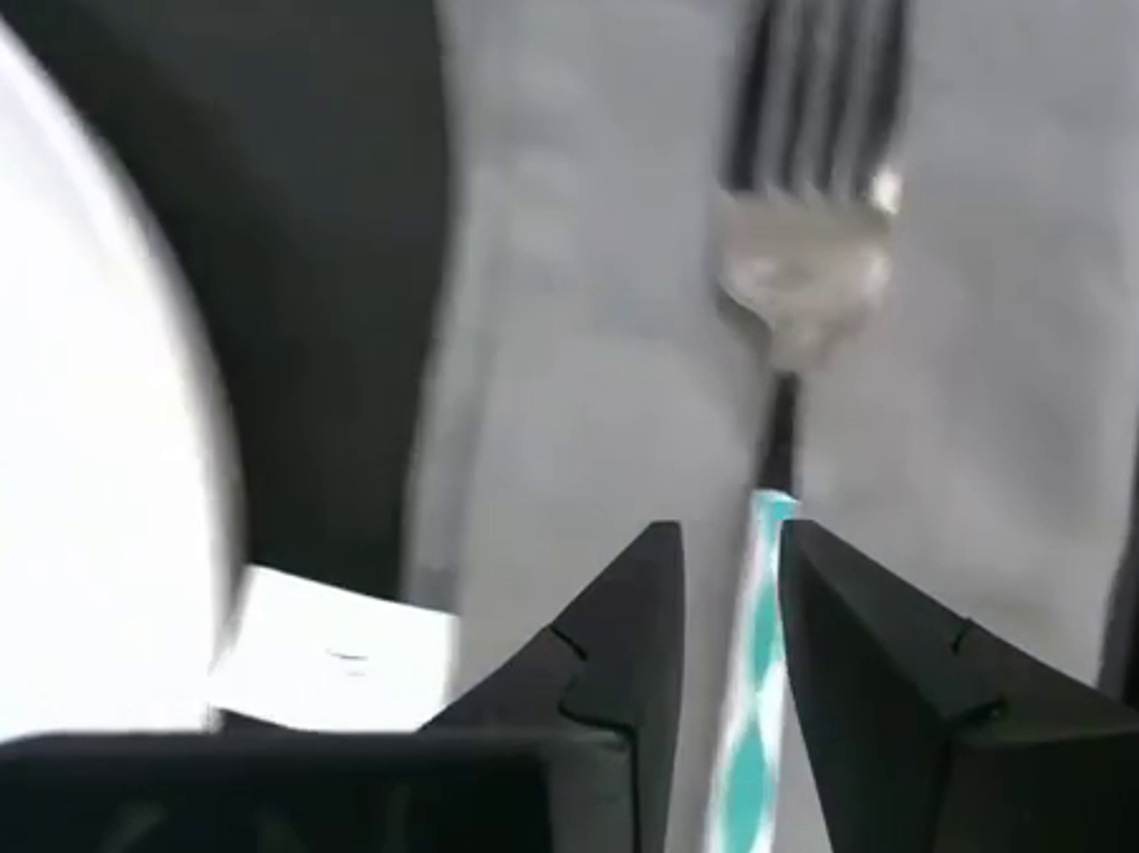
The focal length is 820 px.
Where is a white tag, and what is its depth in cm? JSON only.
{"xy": [334, 664], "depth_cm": 15.0}
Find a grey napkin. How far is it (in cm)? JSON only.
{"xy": [973, 402], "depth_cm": 14.0}
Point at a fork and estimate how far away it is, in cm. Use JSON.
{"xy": [811, 167], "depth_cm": 14.0}
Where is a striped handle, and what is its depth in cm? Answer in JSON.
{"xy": [738, 836], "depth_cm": 14.6}
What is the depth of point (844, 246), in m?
0.140
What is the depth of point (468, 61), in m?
0.146
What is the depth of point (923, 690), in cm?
6.4
